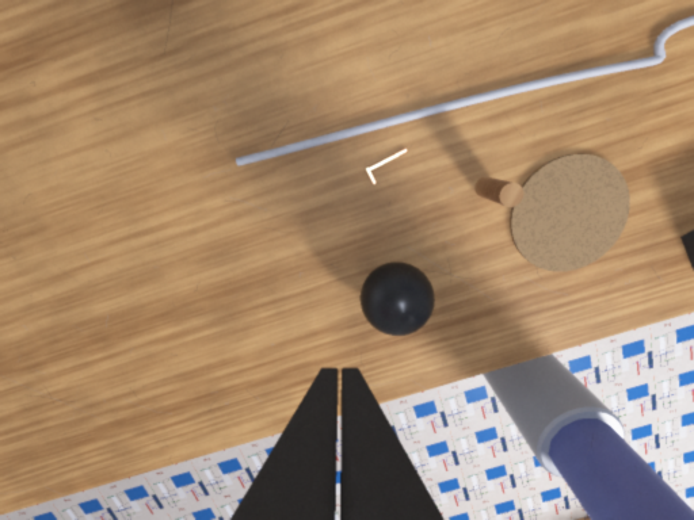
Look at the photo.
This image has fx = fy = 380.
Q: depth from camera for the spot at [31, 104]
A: 0.289 metres
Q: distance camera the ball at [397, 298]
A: 0.285 metres
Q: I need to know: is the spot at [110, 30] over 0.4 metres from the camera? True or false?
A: False
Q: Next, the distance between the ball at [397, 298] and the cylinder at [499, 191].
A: 0.107 metres
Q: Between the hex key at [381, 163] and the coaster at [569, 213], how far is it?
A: 0.169 metres
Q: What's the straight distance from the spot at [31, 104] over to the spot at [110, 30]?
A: 0.085 metres
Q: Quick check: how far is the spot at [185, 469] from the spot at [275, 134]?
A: 1.244 metres
